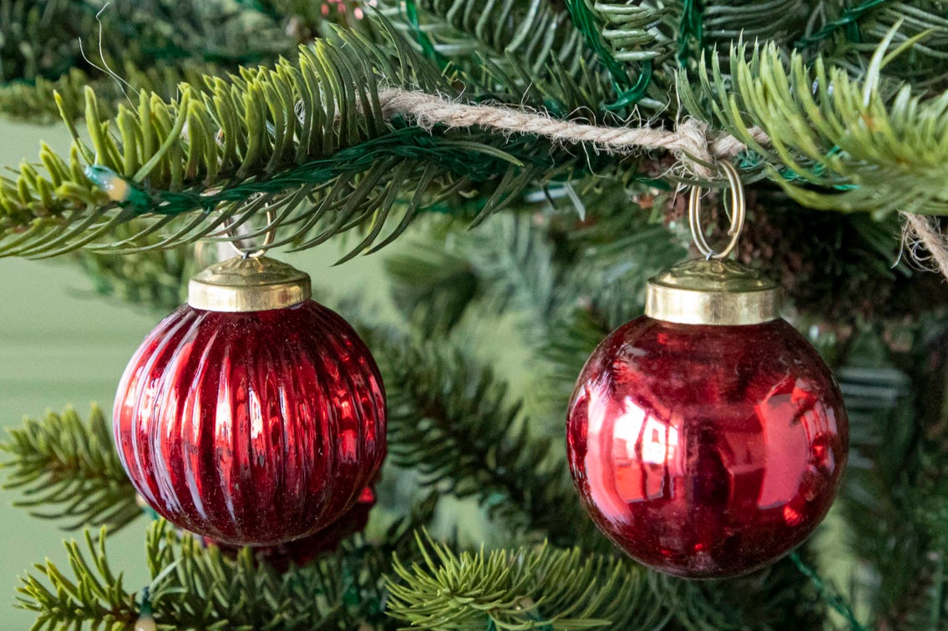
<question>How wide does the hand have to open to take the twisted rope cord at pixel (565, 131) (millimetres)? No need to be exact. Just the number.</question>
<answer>4</answer>
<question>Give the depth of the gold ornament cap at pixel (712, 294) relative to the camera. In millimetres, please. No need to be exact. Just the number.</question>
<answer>315</answer>
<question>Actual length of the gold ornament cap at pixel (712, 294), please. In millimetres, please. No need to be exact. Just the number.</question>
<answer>24</answer>
